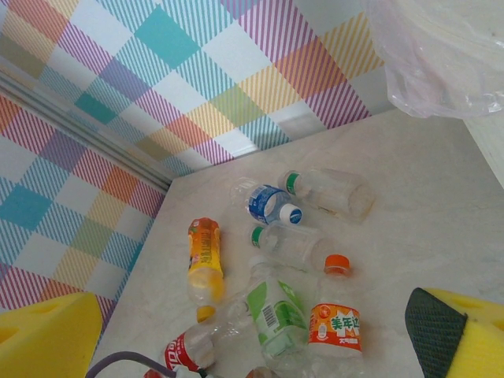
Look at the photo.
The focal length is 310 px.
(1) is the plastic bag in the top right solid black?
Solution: No, that bag is whitish and translucent.
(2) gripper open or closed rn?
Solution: It's open, with the yellow fingers wide apart at the left and right edges.
(3) Left or right: where is the plastic bottles at (287, 244) relative to the jaws?
Solution: Confirmed: right.
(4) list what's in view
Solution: Several plastic bottles lying on a pale surface, a translucent plastic bag, checkered walls, a dark cable and yellow gripper fingers.
(5) Is the blue-label bottle at (264, 203) inside 30 cm of the manipulator's finger tips?
Solution: No.
(6) How much reach is still needed along the approach axis to get level with the plastic bottles at (287, 244)? (Unit: centimetres)
Solution: 28.5 cm forward.
